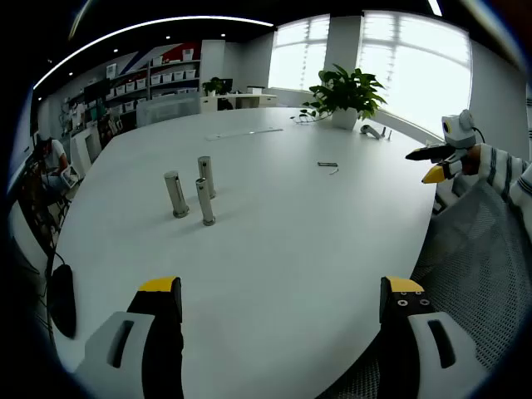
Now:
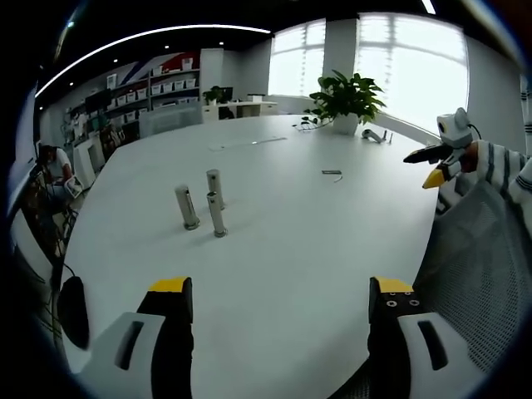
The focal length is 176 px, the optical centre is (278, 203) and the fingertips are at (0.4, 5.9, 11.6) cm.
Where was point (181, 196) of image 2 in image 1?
[171, 182]
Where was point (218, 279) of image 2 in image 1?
[206, 269]
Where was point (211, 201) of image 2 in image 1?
[200, 188]
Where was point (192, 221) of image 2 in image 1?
[181, 209]
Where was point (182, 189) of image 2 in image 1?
[172, 175]
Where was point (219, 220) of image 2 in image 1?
[209, 208]
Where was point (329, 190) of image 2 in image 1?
[326, 183]
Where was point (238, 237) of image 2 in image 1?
[229, 226]
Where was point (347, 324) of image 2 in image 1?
[347, 321]
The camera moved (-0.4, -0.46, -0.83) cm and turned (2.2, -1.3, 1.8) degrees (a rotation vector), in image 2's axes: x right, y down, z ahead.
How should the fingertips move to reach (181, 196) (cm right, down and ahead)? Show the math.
Same point in image 1: (171, 182)
Lens distortion: too large to triangulate
Estimated depth ~ 20.3 cm
Right of the camera ~ -12.5 cm
Down from the camera ~ -0.8 cm
Offset = (right, down, depth) - fingertips = (-12.5, -0.8, 20.3) - (0.4, 5.9, 11.6) = (-12.9, -6.7, 8.7) cm
Between the fingers? no
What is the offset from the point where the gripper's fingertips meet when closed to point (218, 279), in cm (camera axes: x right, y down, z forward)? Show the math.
Same point in image 1: (206, 269)
Lens distortion: too large to triangulate
Estimated depth ~ 17.3 cm
Right of the camera ~ -6.6 cm
Down from the camera ~ 8.5 cm
Offset = (right, down, depth) - fingertips = (-6.6, 8.5, 17.3) - (0.4, 5.9, 11.6) = (-7.0, 2.6, 5.7) cm
Between the fingers? no
